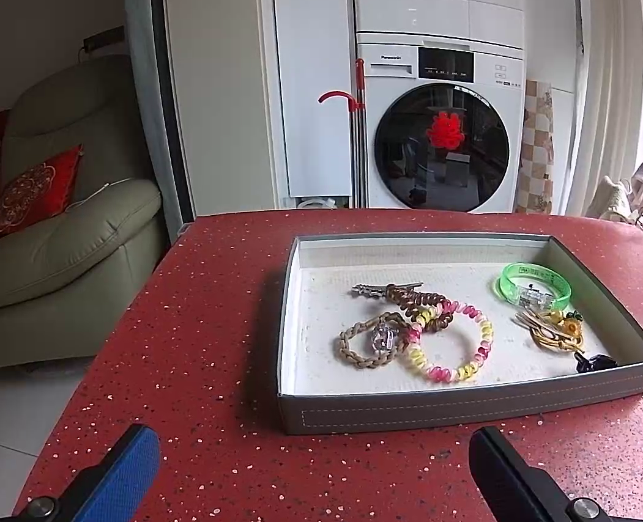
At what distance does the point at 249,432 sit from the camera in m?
0.216

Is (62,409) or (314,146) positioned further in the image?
(314,146)

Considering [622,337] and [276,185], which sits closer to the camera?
[622,337]

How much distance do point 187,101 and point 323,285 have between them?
84.4 cm

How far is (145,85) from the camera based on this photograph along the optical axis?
932 mm

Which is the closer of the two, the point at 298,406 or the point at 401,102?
the point at 298,406

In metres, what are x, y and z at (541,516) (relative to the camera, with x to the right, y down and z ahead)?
(0.049, 0.053, 0.058)

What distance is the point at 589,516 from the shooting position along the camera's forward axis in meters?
0.052

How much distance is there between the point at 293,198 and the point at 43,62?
1.732 metres

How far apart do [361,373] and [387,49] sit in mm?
1174

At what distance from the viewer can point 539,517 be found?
57 millimetres

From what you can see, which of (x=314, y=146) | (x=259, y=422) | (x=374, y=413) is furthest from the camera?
(x=314, y=146)

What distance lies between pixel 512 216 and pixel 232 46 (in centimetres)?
80.4

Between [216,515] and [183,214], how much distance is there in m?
1.070

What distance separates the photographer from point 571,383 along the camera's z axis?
0.638ft

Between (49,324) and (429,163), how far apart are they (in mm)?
1314

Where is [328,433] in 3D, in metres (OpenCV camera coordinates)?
(0.004, 0.105, 0.213)

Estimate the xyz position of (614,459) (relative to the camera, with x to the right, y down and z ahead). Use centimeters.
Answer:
(19.5, 11.9, 16.5)

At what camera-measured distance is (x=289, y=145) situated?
4.323ft

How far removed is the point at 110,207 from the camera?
0.854 meters

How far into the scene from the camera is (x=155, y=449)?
96mm

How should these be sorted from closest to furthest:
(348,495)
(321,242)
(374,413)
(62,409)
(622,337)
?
(348,495) < (374,413) < (622,337) < (321,242) < (62,409)

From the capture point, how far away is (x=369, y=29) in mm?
1075
